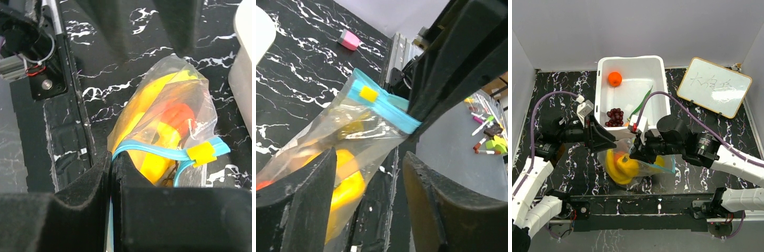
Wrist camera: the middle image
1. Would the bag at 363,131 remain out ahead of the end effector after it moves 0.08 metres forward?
no
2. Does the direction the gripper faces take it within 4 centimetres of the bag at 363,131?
yes
